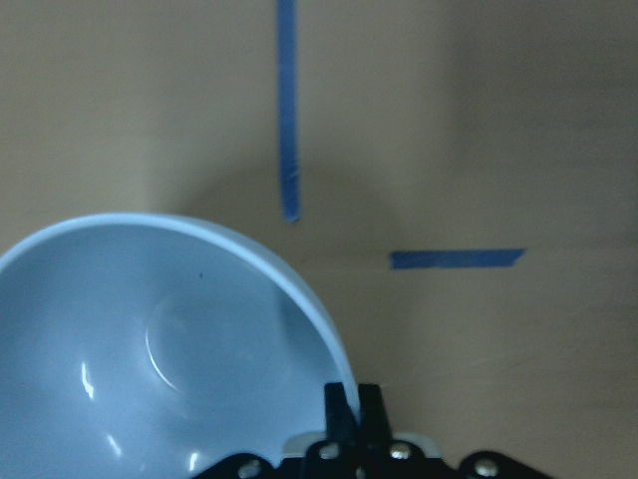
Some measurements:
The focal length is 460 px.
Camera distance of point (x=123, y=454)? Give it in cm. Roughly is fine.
19 centimeters or so.

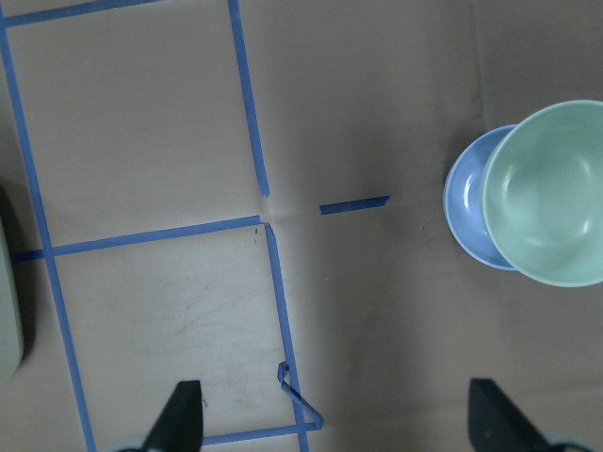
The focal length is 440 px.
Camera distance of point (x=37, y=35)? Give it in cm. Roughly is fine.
44 centimeters or so.

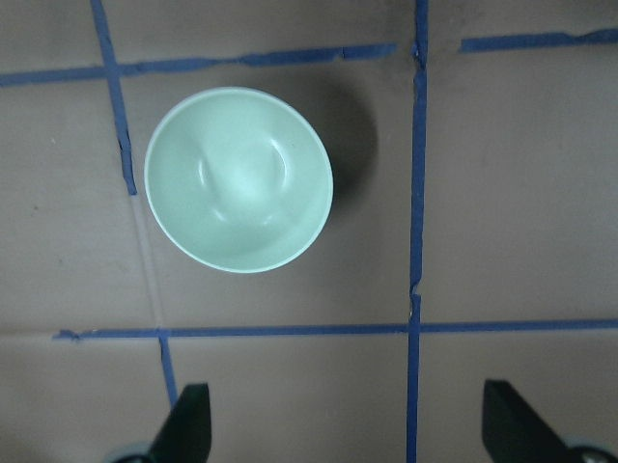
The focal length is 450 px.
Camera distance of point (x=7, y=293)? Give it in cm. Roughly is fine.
42 centimeters or so.

